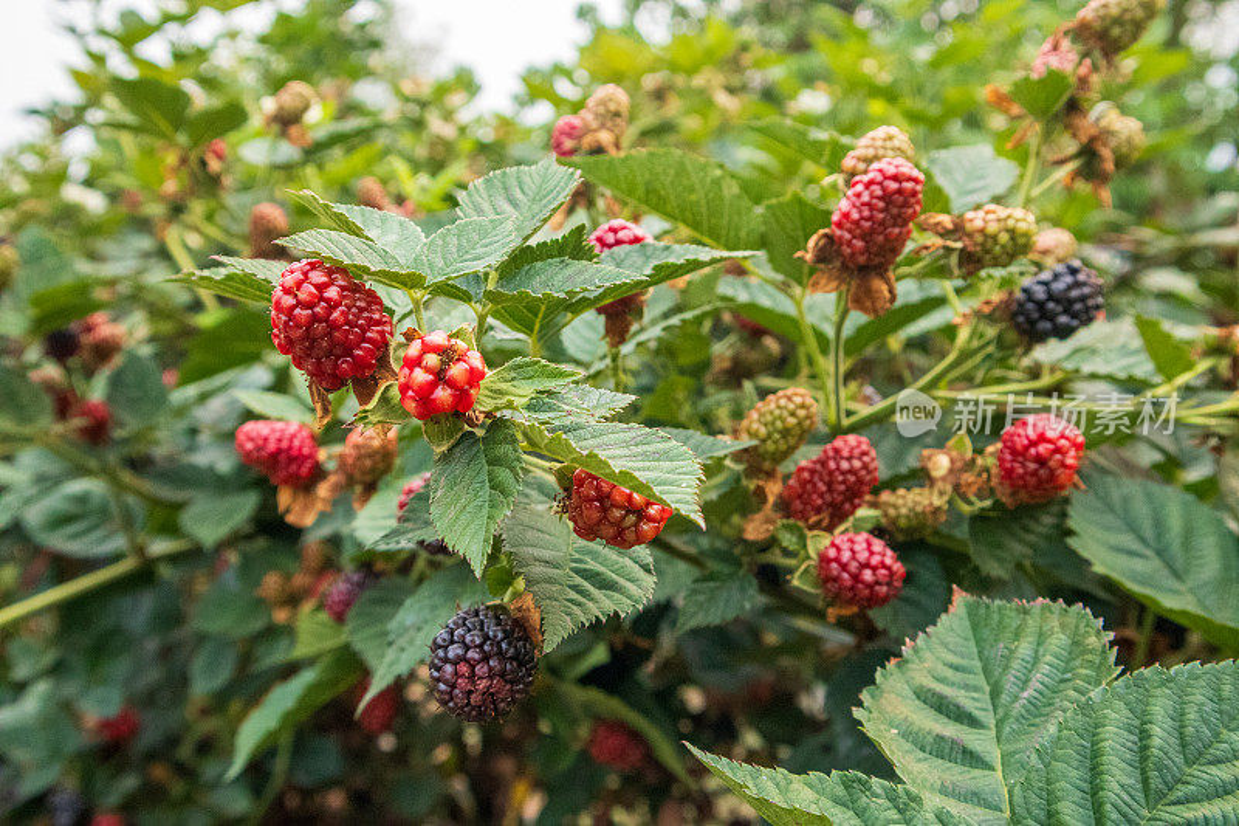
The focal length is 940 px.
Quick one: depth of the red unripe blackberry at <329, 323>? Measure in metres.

0.143

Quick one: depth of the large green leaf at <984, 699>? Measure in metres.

0.178

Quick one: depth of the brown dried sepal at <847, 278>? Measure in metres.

0.201

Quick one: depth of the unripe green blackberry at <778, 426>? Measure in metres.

0.199

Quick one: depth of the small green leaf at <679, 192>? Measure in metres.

0.221

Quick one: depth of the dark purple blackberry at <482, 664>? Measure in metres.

0.161

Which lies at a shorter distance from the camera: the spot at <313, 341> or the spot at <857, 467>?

spot at <313, 341>

